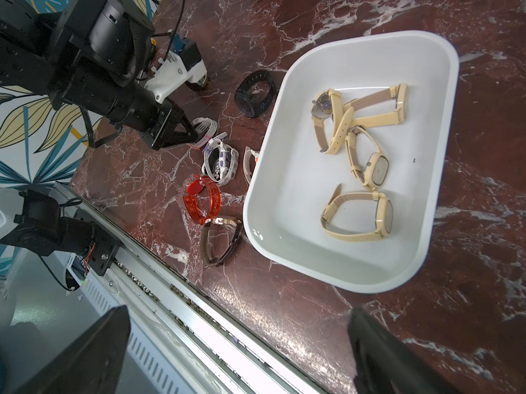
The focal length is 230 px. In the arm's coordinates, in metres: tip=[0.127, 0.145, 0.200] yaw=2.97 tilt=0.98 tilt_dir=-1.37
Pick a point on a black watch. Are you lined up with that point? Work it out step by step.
Black watch: at (252, 106)
Where the gripper would land if lowered vertically: (318, 306)
Error right in the picture ≈ -0.054 m
Error up in the picture ≈ 0.258 m
Picture right, in the arm's axes = (cos(yaw), sin(yaw)) = (cos(2.97), sin(2.97)) = (-0.985, 0.171)
Picture up, in the arm's axes = (-sin(yaw), cos(yaw)) = (-0.171, -0.985)
Move = error right × picture right + error up × picture up = -0.054 × (-0.985, 0.171) + 0.258 × (-0.171, -0.985) = (0.009, -0.263) m
Target = tip + move = (0.127, 0.145) + (0.009, -0.263) = (0.136, -0.118) m
Length of the move = √(0.009² + (-0.263)²) = 0.263 m
Lined up (within 0.02 m)? 0.263 ≥ 0.02, so no
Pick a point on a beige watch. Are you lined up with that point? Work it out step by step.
Beige watch: at (384, 205)
Where the gripper would land if lowered vertically: (318, 306)
Error right in the picture ≈ 0.081 m
Error up in the picture ≈ 0.085 m
Picture right, in the arm's axes = (cos(yaw), sin(yaw)) = (cos(2.97), sin(2.97)) = (-0.985, 0.171)
Picture up, in the arm's axes = (-sin(yaw), cos(yaw)) = (-0.171, -0.985)
Move = error right × picture right + error up × picture up = 0.081 × (-0.985, 0.171) + 0.085 × (-0.171, -0.985) = (-0.094, -0.070) m
Target = tip + move = (0.127, 0.145) + (-0.094, -0.070) = (0.033, 0.075) m
Length of the move = √((-0.094)² + (-0.070)²) = 0.117 m
Lined up (within 0.02 m)? 0.117 ≥ 0.02, so no
